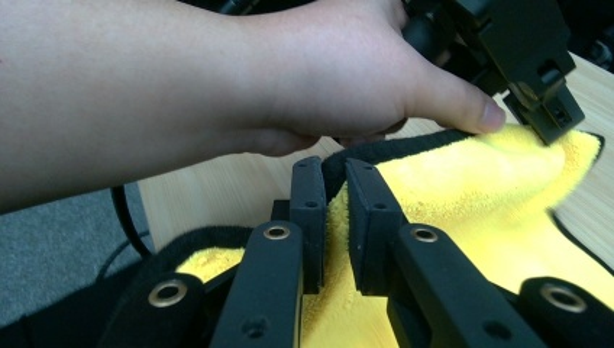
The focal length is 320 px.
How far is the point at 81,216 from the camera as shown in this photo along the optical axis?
36.97 inches

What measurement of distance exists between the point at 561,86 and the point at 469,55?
5.3 centimetres

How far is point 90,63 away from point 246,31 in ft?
0.180

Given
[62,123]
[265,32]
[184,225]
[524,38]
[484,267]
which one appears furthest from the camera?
[184,225]

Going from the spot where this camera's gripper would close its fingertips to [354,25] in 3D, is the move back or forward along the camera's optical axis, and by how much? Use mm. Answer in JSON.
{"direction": "forward", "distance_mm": 22}

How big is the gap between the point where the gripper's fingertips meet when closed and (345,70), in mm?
53

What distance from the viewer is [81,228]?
3.005 ft

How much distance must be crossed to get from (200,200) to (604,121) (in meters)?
0.440

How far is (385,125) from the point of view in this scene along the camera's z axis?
5.79 inches

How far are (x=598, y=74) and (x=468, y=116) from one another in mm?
424

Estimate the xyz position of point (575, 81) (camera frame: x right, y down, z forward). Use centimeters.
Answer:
(34.9, -11.9, 40.5)

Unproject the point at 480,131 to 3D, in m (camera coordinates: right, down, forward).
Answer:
(0.097, -0.024, 0.174)

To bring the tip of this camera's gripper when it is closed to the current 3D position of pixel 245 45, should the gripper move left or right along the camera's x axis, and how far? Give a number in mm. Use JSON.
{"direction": "left", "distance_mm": 32}

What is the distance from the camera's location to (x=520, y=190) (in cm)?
18.4

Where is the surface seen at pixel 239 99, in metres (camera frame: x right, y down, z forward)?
(-0.026, -0.029, 0.123)

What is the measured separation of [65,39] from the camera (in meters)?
0.097

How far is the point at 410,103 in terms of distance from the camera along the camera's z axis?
0.479 ft

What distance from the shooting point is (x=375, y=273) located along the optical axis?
0.267 feet

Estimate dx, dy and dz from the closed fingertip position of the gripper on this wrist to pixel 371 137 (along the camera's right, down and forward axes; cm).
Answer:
(2.7, -2.7, 6.1)

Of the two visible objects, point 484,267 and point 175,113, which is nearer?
point 175,113

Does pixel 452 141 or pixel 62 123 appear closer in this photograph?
pixel 62 123

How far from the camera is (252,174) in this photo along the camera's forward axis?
0.944 feet

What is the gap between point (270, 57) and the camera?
0.403 feet

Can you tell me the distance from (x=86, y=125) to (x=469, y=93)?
0.551 ft

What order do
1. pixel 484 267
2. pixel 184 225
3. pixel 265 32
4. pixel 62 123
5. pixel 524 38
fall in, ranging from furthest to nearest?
1. pixel 184 225
2. pixel 484 267
3. pixel 524 38
4. pixel 265 32
5. pixel 62 123

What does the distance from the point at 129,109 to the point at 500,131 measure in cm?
19.3

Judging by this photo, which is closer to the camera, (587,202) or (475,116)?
(475,116)
